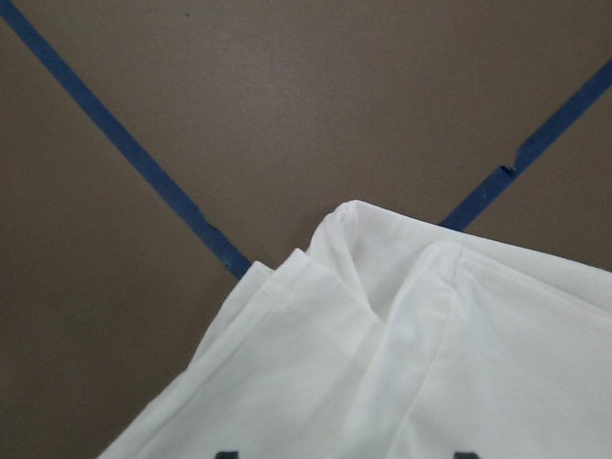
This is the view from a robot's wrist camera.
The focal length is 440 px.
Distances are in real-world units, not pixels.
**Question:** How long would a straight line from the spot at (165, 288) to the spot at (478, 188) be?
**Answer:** 159 millimeters

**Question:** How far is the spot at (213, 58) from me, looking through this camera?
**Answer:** Estimated at 244 millimeters.

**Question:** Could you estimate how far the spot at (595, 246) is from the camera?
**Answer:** Its depth is about 205 millimeters.

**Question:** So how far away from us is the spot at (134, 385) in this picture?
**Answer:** Its depth is about 203 millimeters.

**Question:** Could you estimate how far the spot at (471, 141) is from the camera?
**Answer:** That's 221 millimeters.

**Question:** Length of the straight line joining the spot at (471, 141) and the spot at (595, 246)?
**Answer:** Close to 75 millimeters.

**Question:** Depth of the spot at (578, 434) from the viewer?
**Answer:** The depth is 184 millimeters.

